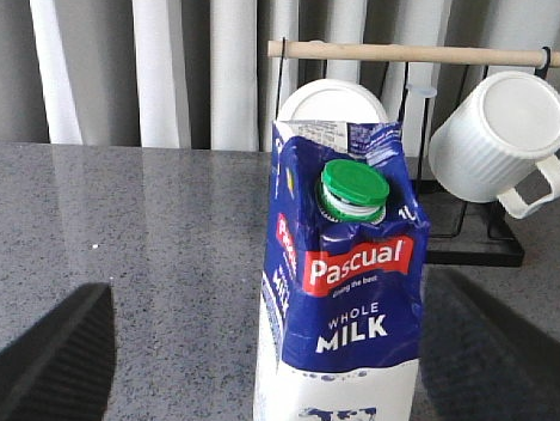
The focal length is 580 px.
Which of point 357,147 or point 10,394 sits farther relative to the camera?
point 357,147

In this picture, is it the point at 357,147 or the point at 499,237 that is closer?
the point at 357,147

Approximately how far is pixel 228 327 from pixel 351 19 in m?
0.347

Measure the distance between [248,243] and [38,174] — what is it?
0.259m

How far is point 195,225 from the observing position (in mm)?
560

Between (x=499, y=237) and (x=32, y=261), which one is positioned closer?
(x=32, y=261)

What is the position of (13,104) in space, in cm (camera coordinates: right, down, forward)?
(-31.4, -12.5, 68.7)

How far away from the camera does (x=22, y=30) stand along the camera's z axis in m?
0.651

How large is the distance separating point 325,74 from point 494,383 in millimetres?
500

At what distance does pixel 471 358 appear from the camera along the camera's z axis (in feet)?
0.308

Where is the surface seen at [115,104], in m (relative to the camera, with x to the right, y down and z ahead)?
(-0.194, -0.124, 0.683)

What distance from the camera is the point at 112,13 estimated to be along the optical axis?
0.630m

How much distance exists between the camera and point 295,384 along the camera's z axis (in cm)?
27.6

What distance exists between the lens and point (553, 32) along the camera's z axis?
61.9cm

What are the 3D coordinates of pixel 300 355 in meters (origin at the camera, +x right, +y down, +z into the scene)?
(0.009, 0.064, 0.266)

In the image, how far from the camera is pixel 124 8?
63.5 centimetres

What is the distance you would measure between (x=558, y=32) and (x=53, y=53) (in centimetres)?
54.7

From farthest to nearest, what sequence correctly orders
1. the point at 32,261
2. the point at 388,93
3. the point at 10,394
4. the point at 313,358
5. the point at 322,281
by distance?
1. the point at 388,93
2. the point at 32,261
3. the point at 313,358
4. the point at 322,281
5. the point at 10,394

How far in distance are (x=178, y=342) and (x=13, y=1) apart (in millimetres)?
437

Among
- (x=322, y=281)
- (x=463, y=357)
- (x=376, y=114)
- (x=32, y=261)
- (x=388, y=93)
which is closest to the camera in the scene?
(x=463, y=357)

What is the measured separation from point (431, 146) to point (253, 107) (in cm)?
22.9

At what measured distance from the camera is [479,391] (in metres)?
0.092

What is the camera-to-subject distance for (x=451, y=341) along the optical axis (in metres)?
0.100
